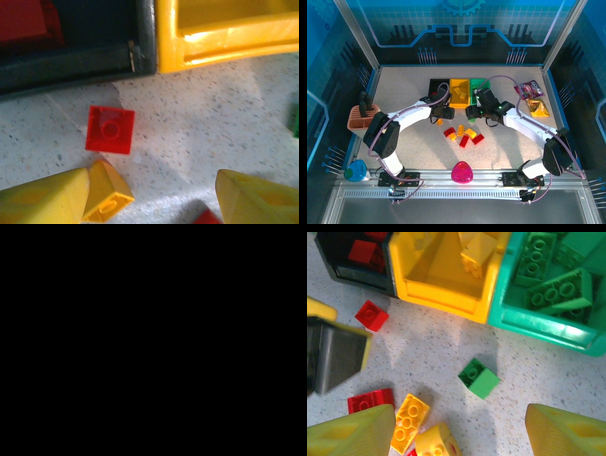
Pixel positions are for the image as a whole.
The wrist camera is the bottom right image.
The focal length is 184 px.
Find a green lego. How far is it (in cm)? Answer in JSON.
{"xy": [478, 377], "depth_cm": 19.8}
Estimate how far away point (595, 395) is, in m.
0.201
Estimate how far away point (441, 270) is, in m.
0.264
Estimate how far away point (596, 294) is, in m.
0.197
